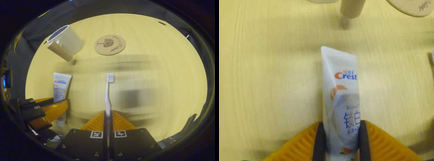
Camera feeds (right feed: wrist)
The nearer to the camera, of the spot at (x=350, y=77) and the table seen at (x=221, y=75), is the spot at (x=350, y=77).
Between the spot at (x=381, y=126) and the spot at (x=301, y=139), the object deeper in the scene is the spot at (x=381, y=126).
The distance from the table seen at (x=221, y=75) to the spot at (x=301, y=139) is 11.9 cm.
The spot at (x=423, y=47) has a depth from the camera of 17.7 cm.
From the viewpoint of this photo, the spot at (x=362, y=74) is 16.6 cm away.
The photo places the spot at (x=405, y=45) at a depth of 17.5 cm.
